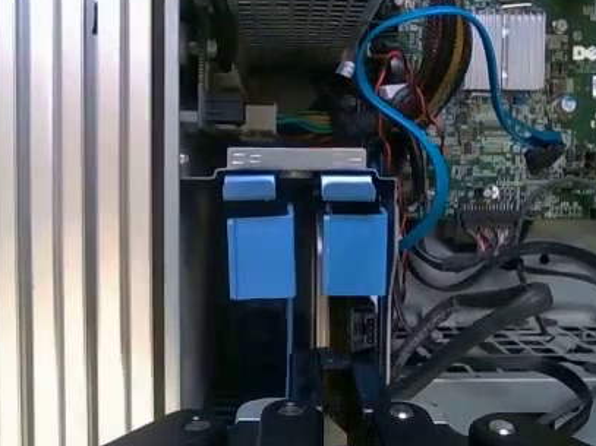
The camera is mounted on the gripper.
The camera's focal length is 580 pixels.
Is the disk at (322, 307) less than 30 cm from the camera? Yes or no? yes
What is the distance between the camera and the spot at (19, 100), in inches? 12.7 in, roughly.
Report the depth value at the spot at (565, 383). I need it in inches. 9.8 in.
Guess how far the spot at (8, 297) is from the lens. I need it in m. The camera is 0.329 m from the spot at (8, 297).
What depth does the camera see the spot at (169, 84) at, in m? Roughly 0.165 m from the viewpoint.
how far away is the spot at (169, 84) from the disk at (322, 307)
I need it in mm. ~87 mm
